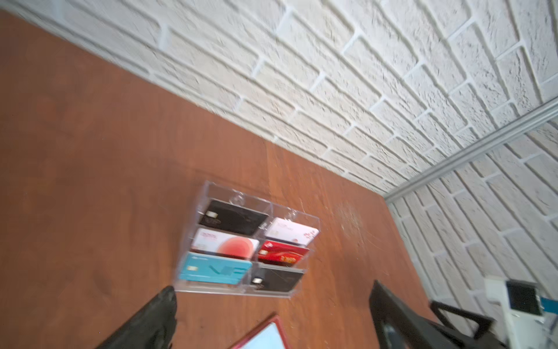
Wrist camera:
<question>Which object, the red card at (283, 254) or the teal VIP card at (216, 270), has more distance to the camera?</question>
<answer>The red card</answer>
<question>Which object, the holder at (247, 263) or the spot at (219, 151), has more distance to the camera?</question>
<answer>The spot at (219, 151)</answer>
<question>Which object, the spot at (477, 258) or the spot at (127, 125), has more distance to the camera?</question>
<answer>The spot at (477, 258)</answer>
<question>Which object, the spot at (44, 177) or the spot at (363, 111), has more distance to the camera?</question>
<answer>The spot at (363, 111)</answer>
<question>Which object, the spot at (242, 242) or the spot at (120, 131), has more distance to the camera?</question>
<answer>The spot at (120, 131)</answer>
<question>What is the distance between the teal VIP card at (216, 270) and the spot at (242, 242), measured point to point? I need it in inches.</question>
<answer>1.9 inches</answer>
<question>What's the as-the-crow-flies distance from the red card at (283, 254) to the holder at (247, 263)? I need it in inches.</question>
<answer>2.7 inches</answer>
